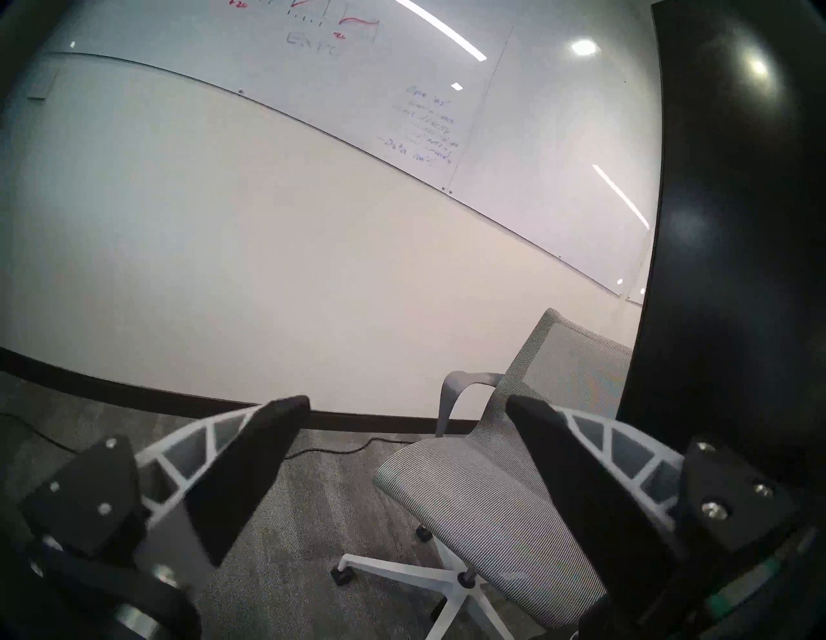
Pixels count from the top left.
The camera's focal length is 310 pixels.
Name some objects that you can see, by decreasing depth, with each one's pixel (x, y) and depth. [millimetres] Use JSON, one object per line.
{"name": "whiteboard", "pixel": [563, 152], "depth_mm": 1561}
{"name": "whiteboard", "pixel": [376, 76], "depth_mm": 1074}
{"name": "gray mesh office chair", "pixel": [491, 517], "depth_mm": 635}

